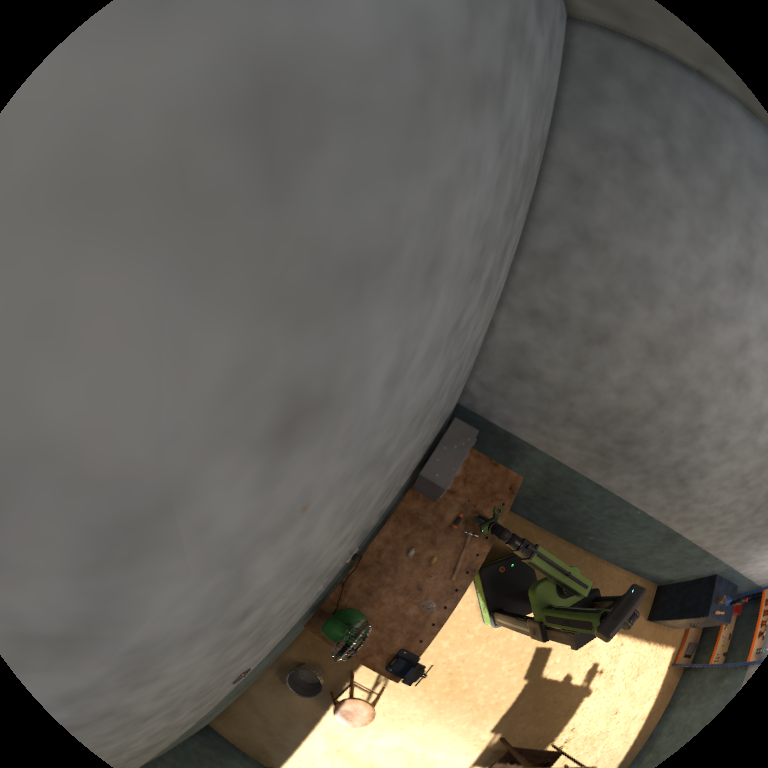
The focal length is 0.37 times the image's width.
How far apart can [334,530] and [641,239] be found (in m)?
1.196

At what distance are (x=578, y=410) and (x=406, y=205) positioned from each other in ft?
4.538

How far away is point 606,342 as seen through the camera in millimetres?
867

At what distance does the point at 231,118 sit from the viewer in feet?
0.190

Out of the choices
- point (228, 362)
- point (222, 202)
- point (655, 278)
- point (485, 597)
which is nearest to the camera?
point (222, 202)

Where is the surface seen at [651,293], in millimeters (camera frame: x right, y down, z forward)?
(917, -310, 626)

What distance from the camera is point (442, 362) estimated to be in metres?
0.613

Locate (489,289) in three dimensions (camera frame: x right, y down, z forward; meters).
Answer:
(0.295, -0.264, 0.725)

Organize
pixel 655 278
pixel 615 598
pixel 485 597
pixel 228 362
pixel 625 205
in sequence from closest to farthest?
pixel 228 362 → pixel 625 205 → pixel 655 278 → pixel 615 598 → pixel 485 597

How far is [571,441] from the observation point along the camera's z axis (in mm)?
1317

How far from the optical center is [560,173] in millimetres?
586

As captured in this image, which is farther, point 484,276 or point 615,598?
point 615,598

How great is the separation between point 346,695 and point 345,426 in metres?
2.705

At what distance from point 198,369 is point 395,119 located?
0.589ft

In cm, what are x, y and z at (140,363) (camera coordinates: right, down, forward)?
(-9.5, -0.8, 8.1)

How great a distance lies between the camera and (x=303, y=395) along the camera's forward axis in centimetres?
20.1

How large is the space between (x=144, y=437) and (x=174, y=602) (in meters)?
0.192

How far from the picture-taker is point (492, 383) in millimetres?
1423

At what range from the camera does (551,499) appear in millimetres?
1793

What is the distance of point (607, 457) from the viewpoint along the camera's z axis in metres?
1.203

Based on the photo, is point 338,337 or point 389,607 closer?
point 338,337

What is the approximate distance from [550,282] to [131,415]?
3.746ft

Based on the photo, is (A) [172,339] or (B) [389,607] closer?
(A) [172,339]
